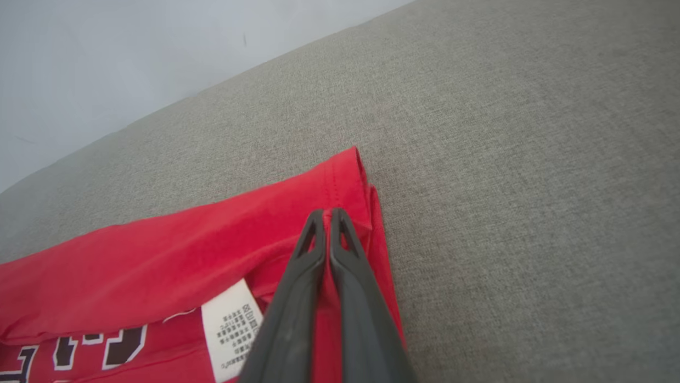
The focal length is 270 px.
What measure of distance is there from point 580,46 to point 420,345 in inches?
8.25

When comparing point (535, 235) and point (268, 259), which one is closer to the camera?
point (535, 235)

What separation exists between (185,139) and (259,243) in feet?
0.57

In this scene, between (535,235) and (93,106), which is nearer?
(535,235)

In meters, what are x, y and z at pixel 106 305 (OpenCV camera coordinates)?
(-0.136, 0.066, 0.147)

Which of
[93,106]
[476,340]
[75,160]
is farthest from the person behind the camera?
[93,106]

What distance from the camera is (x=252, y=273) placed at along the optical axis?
0.14 m

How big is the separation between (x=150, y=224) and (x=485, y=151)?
8.58 inches

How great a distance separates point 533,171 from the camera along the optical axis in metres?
0.13

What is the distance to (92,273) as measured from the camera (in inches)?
6.78

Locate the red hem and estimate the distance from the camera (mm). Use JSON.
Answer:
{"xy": [343, 183], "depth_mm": 141}

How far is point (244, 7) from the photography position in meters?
0.44

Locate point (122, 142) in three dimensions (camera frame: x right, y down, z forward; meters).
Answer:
(-0.263, -0.060, 0.320)

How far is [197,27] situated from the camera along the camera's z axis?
45.1cm

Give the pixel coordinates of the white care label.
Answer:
(231,327)

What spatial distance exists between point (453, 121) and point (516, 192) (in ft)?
0.19

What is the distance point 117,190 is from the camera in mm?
239

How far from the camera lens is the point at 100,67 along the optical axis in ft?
1.57

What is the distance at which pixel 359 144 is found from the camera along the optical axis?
17.4cm
